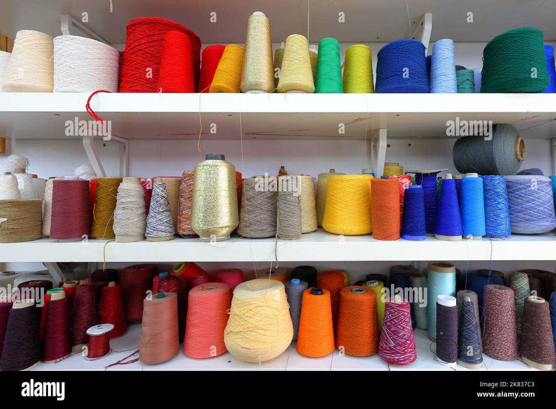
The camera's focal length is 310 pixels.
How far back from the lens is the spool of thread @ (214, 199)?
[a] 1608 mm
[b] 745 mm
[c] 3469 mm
[b]
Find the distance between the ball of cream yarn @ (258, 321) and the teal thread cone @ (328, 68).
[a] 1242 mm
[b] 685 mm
[b]
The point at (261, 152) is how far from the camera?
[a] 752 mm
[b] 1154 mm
[b]
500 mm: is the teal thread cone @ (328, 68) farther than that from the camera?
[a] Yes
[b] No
[a]
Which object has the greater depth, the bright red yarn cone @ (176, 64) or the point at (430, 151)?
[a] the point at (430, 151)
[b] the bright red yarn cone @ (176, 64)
[a]
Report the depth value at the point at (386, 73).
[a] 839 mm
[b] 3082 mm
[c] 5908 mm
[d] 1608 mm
[a]
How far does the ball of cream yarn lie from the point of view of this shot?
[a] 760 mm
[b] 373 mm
[a]
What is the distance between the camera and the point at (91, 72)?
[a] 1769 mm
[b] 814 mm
[b]
